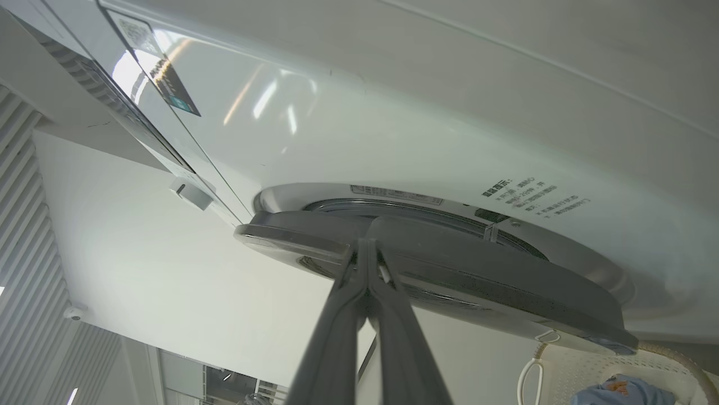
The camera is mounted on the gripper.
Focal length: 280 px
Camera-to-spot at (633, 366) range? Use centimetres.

42.7 cm

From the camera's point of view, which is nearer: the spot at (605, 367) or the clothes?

the clothes

